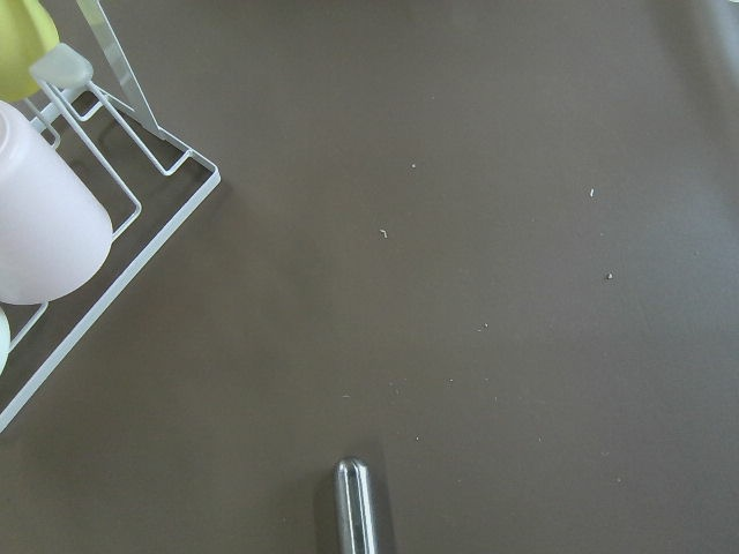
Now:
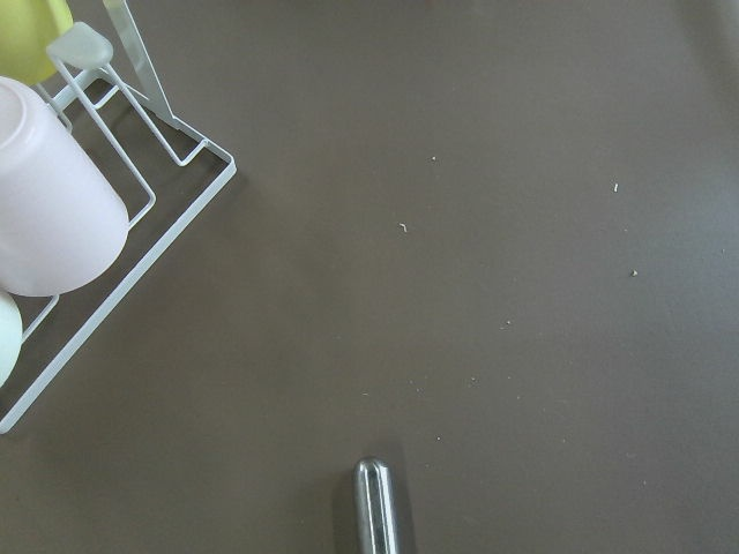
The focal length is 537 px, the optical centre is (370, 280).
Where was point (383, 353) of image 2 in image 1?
[364, 356]
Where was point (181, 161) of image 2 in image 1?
[166, 170]
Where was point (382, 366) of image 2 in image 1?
[363, 369]
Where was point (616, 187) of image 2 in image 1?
[592, 192]
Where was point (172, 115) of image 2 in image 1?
[157, 126]
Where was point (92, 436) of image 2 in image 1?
[81, 439]
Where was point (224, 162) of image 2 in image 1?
[208, 171]
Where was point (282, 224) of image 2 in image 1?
[265, 231]
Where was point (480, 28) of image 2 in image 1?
[460, 38]
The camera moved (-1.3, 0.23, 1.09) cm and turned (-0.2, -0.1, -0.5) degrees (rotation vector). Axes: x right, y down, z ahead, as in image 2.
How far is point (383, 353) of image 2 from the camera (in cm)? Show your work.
Same point in image 1: (364, 356)
Lens distortion: small
Without the rotation = (364, 356) rotated by (0.2, 0.1, 0.5) degrees = (364, 354)
Parallax in x = 364 - 383 = -19 px
Pixels from centre = 364 - 370 = -6 px
Depth = (focal length · move right - pixels from centre · move ahead) / parallax = (537 · (-1.3) - (-6) · 1.09) / (-19) = (-698.1 - (-6.54)) / (-19) = -691.56 / (-19) = 36.4 cm
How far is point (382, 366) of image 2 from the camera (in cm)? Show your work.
Same point in image 1: (363, 369)
Lens distortion: small
Without the rotation = (363, 369) rotated by (0.2, 0.1, 0.5) degrees = (363, 367)
Parallax in x = 363 - 382 = -19 px
Pixels from centre = 363 - 370 = -7 px
Depth = (focal length · move right - pixels from centre · move ahead) / parallax = (537 · (-1.3) - (-7) · 1.09) / (-19) = (-698.1 - (-7.63)) / (-19) = -690.47 / (-19) = 36.3 cm
